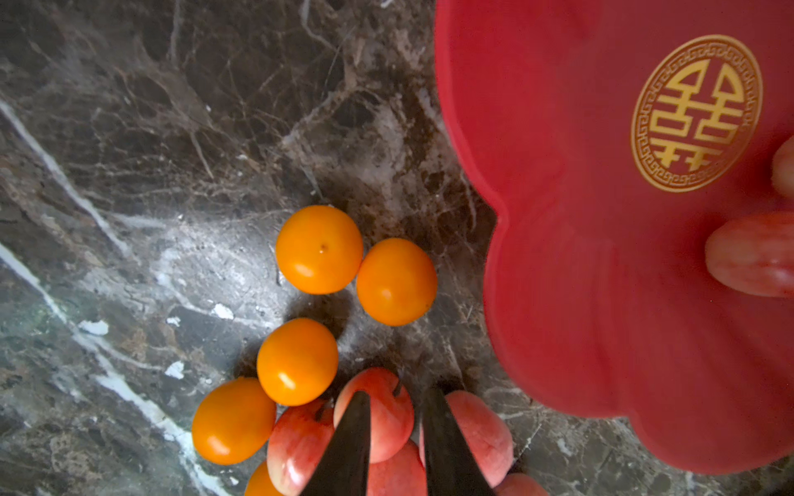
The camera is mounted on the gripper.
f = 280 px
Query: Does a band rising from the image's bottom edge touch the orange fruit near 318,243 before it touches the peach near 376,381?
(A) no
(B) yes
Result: A
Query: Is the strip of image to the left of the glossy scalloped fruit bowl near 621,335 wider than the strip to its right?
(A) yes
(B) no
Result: A
